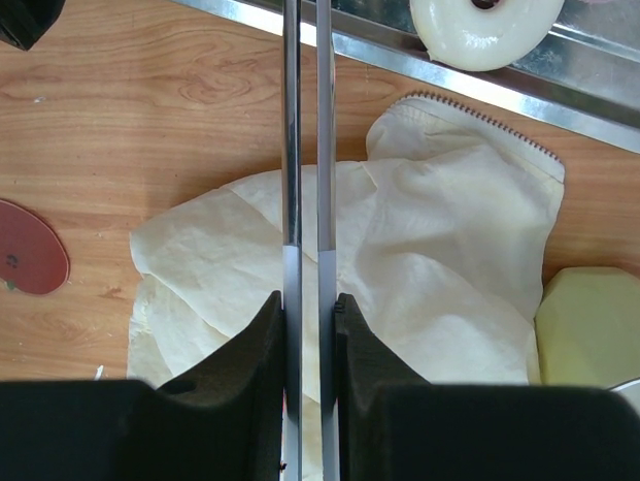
Would a gripper entering from the left border of the photo reach the white donut sooner than one entering from the right border?
A: yes B: no
B
Camera's-eye view: which sideways move, left or right, would risk hitting the white donut?
A: right B: left
A
